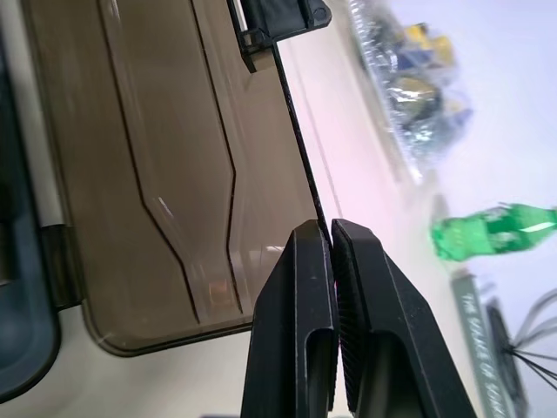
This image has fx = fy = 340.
1. Pixel (470, 359) further away than pixel (250, 65)?
yes
2. Pixel (17, 291) further away than pixel (431, 335)?
yes
3. Pixel (375, 53) further away than pixel (277, 306)?
yes
4. Estimate the distance between the camera and pixel (303, 236). Reply in plain English.
The depth is 8.2 centimetres.
